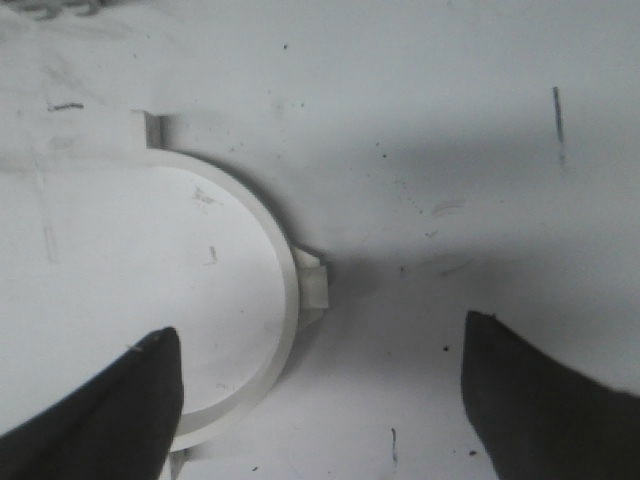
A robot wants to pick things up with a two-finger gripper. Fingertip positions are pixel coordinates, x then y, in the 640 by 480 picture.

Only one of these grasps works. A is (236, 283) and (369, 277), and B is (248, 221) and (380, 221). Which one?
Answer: A

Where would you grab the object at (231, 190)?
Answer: [[224, 340], [370, 284]]

